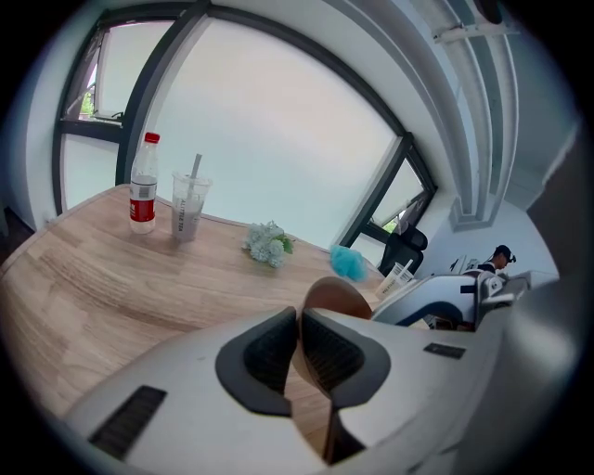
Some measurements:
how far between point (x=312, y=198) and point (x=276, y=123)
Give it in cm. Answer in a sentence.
Taking depth into account, point (x=312, y=198) and point (x=276, y=123) are 52.1cm apart.

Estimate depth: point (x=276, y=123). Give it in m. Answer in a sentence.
In this image, the depth of point (x=276, y=123) is roughly 0.640m.

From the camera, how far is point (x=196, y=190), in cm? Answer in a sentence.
Looking through the camera, point (x=196, y=190) is about 24.5cm away.

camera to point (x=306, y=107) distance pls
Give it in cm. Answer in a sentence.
The distance between the lens and point (x=306, y=107) is 63.0cm.

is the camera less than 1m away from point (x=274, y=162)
yes

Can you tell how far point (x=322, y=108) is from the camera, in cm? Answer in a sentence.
The distance between the lens and point (x=322, y=108) is 65.1cm.

